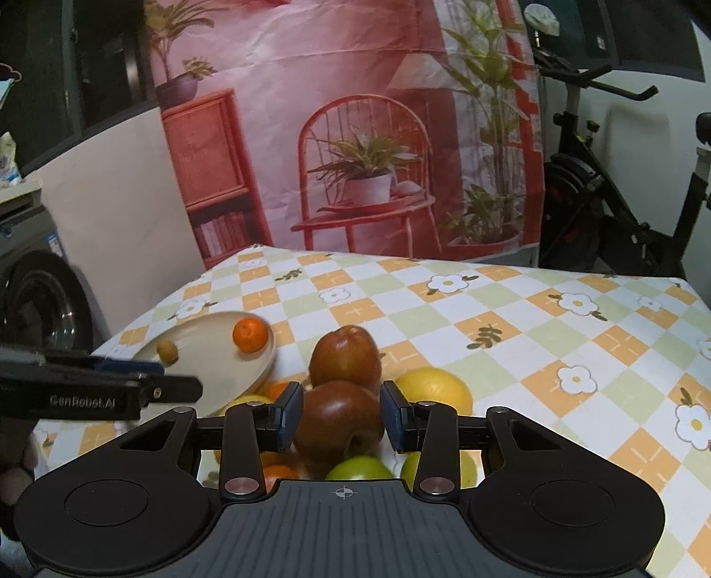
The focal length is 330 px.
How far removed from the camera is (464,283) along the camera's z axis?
1.397ft

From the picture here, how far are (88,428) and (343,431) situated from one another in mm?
315

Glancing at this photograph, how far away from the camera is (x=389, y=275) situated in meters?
0.484

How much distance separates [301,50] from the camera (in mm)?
688

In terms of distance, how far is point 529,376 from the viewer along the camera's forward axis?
26.0 cm

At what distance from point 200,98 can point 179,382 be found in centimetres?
82.5

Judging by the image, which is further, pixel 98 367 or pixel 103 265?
pixel 103 265

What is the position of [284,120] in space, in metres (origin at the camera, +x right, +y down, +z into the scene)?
(-0.152, -0.514, 0.778)

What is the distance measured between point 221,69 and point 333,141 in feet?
1.256

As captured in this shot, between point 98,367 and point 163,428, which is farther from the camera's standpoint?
point 98,367

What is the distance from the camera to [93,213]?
3.229 feet

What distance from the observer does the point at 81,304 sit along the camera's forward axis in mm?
996

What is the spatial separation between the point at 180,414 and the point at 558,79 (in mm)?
1246

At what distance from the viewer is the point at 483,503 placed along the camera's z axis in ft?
0.163

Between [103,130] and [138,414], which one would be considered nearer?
[138,414]

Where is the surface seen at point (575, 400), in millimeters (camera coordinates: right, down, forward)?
(199, 75, 222)

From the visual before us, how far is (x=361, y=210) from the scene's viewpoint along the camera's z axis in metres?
0.958

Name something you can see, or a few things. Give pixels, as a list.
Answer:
- washing machine (40,294)
